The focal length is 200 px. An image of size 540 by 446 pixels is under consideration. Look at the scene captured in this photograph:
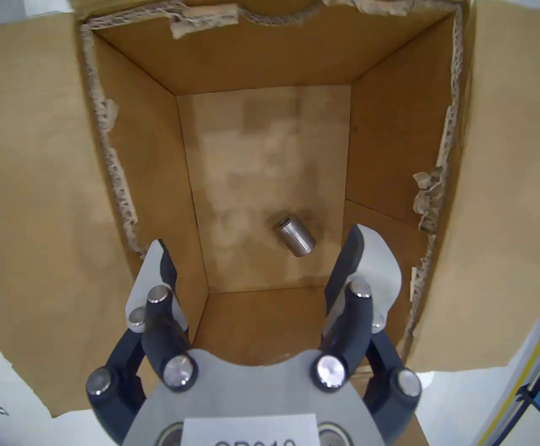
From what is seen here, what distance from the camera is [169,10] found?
0.343ft

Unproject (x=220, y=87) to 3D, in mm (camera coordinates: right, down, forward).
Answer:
(-50, -154, 228)

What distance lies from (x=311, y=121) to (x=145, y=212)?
0.734 feet

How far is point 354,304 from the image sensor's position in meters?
0.072

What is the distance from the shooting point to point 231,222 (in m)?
0.302

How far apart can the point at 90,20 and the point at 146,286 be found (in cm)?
15.3

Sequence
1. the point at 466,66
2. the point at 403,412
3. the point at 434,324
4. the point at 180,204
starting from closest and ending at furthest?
the point at 403,412 → the point at 466,66 → the point at 434,324 → the point at 180,204

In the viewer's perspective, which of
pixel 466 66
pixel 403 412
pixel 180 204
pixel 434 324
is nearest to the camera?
pixel 403 412

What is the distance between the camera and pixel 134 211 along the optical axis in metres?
0.147

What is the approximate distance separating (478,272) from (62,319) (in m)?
0.329

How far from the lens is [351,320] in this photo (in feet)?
0.229

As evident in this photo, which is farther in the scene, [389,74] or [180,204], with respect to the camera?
[180,204]

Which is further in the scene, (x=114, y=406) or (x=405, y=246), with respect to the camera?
(x=405, y=246)

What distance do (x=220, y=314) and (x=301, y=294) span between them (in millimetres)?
128

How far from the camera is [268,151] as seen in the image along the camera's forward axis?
0.904 ft

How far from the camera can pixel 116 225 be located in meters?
0.138

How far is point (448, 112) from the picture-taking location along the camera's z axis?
123 millimetres

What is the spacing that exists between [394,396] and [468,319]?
0.172m

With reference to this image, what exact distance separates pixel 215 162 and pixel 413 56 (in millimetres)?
230

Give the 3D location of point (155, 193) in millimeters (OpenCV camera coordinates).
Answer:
(-97, -25, 183)

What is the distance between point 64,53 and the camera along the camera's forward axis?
0.340 feet

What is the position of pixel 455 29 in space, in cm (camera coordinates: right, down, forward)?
(11.9, -12.0, 10.6)

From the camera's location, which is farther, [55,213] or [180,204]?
[180,204]
